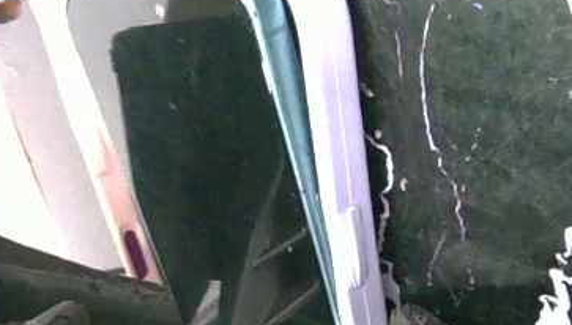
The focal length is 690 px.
| sensor-to-lilac phone case at (334, 168) distance | 5.1 inches |
| the surface at (18, 63) camera distance | 9.9 inches |
| deeper of the surface at (274, 265) and the surface at (328, 111) | the surface at (274, 265) |
| the surface at (396, 201) camera depth | 5.5 inches |
| range to the surface at (544, 26) | 4.0 inches |
| the surface at (303, 76) range from camera | 5.1 inches |
| the surface at (377, 311) z distance from camera | 5.7 inches |
